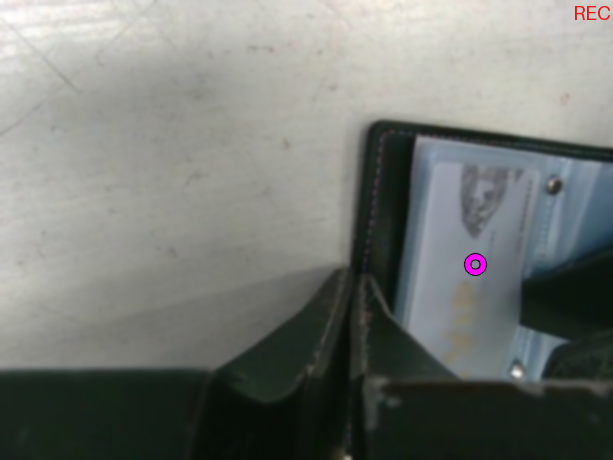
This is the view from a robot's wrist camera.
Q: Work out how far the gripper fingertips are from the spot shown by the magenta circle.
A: 0.041 meters
